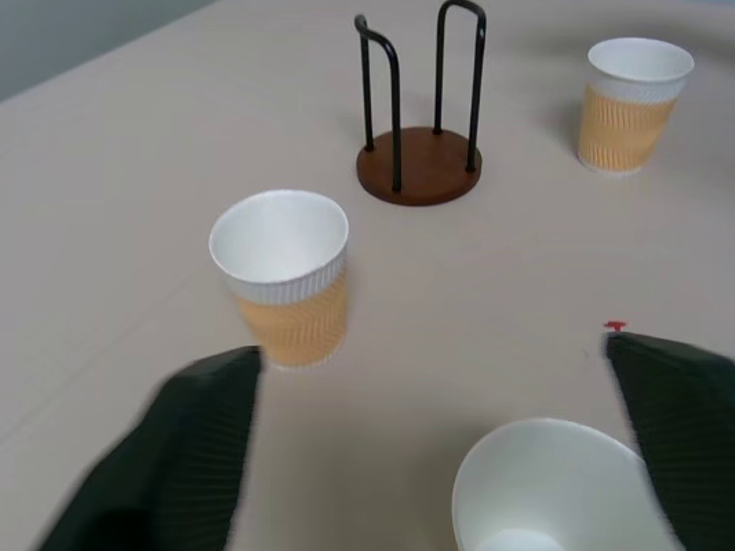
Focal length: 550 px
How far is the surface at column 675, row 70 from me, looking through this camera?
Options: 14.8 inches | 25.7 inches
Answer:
14.8 inches
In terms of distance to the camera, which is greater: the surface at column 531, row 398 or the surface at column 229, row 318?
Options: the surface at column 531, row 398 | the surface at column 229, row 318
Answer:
the surface at column 229, row 318
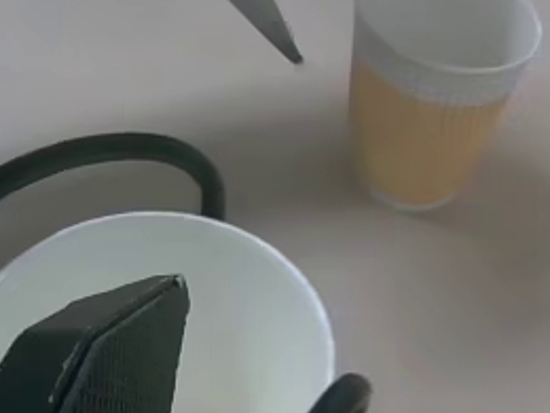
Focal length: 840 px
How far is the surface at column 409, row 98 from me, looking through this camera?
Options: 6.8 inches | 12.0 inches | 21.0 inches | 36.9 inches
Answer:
12.0 inches
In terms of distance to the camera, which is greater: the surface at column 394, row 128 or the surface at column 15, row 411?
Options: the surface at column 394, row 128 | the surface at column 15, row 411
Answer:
the surface at column 394, row 128
